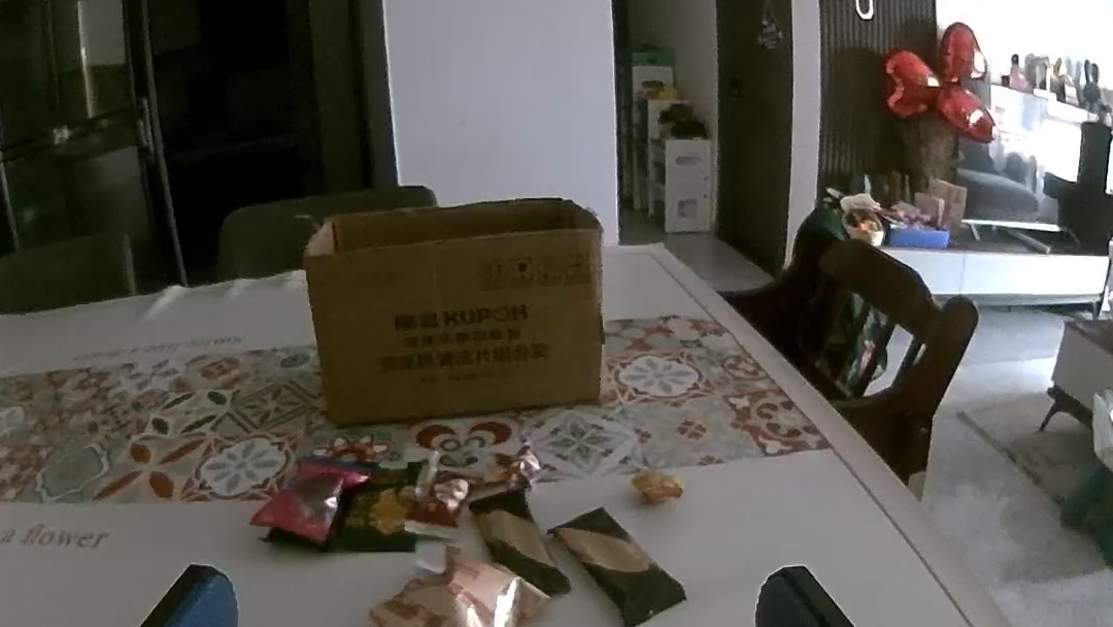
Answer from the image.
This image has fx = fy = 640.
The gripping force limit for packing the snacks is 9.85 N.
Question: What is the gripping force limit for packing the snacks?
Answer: The gripping force limit is 9.85 N.

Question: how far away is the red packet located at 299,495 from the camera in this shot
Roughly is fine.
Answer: 0.40 m

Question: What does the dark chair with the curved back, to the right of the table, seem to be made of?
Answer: It seems to be made of dark wood.

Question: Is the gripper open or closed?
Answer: It is open.

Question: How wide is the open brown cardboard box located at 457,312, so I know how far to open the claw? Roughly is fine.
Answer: 0.23 m

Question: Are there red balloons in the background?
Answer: Yes, there are shiny red balloons in the background on the right.

